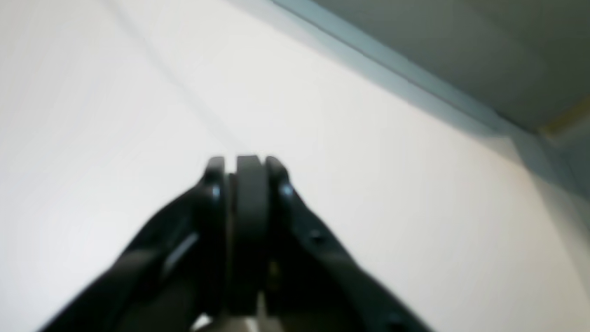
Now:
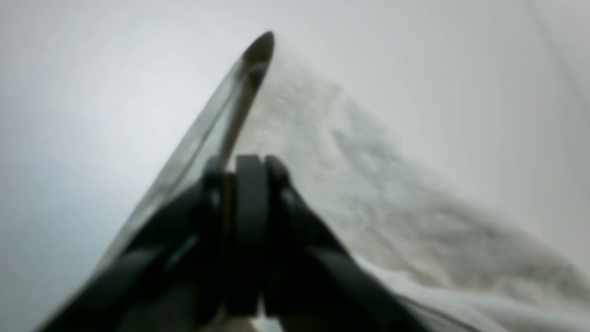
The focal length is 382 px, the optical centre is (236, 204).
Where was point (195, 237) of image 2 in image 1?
on the gripper
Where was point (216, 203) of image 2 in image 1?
on the gripper
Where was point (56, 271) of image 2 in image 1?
out of view
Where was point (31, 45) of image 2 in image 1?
out of view
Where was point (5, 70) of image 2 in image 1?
out of view
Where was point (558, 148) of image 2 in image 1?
hidden
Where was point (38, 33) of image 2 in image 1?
out of view
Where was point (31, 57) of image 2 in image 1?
out of view
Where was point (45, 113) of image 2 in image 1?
out of view
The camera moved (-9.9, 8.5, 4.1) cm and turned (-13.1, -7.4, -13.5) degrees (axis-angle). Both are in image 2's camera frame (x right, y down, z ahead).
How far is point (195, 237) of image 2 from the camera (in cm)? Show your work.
Same point in image 1: it moves with the camera, so can't triangulate
Depth by eye ≈ 8.7 cm
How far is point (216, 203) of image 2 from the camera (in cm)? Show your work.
Same point in image 1: it moves with the camera, so can't triangulate
Depth by eye ≈ 9.7 cm
